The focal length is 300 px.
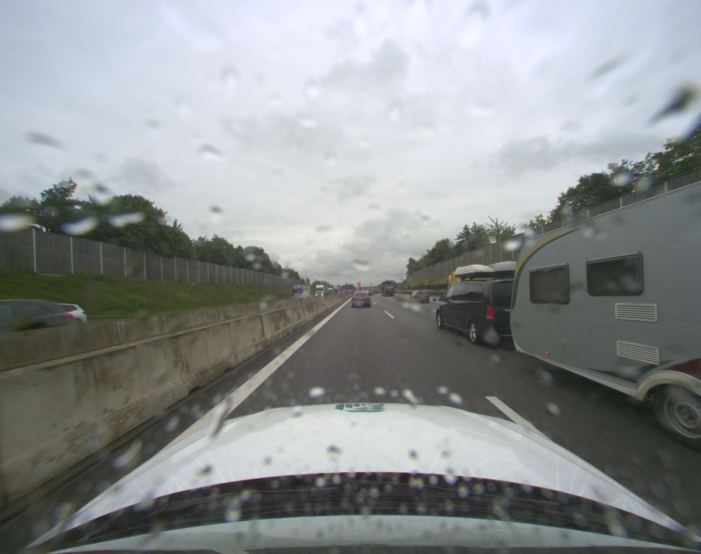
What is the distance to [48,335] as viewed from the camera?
6620 mm

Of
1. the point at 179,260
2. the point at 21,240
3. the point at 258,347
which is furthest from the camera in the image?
the point at 179,260

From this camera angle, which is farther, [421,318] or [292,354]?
[421,318]

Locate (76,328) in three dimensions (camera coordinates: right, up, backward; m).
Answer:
(-6.55, -1.24, -7.31)

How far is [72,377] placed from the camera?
2.83 meters

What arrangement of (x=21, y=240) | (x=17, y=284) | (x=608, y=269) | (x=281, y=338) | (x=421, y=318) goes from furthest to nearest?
(x=21, y=240) → (x=17, y=284) → (x=421, y=318) → (x=281, y=338) → (x=608, y=269)

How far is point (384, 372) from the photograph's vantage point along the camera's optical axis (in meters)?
5.55

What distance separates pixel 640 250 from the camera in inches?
125

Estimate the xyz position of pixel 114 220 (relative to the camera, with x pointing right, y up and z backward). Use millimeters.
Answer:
(-34160, 8052, -44687)

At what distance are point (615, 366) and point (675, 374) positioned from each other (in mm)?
662

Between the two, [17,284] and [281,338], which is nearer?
[281,338]

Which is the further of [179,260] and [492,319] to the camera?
[179,260]

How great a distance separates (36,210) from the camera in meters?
35.2

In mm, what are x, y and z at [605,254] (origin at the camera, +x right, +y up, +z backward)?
(3121, 270, -3649)

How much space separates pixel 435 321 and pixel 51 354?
13074mm

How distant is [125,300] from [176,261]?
22.6 meters

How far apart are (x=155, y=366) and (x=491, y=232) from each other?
201 ft

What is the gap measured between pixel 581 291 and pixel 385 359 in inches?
150

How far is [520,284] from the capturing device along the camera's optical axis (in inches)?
248

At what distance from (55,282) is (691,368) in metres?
44.0

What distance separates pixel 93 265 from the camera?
1548 inches

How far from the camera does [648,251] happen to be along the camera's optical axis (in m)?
3.09

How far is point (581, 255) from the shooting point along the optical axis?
403 cm
